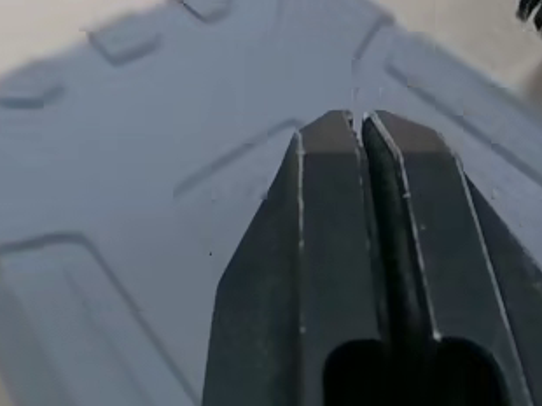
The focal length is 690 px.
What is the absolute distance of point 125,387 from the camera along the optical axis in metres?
0.109

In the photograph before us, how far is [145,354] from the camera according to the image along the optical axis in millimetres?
112

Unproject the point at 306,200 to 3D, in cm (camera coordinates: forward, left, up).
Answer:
(6.8, -0.4, 0.0)

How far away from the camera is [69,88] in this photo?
15.1cm

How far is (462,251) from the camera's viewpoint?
0.207 feet

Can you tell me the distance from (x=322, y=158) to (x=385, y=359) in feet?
0.077

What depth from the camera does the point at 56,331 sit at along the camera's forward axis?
11.6 cm

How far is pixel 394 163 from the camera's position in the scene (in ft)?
0.235

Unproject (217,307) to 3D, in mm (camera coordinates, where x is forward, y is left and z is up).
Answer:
(66, 5, -10)

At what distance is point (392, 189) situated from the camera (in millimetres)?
69

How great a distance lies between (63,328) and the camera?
0.380 ft

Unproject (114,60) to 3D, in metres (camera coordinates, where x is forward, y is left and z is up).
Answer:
(0.155, 0.035, 0.032)

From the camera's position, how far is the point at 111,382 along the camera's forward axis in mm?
110

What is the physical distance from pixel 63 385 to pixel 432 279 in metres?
0.072
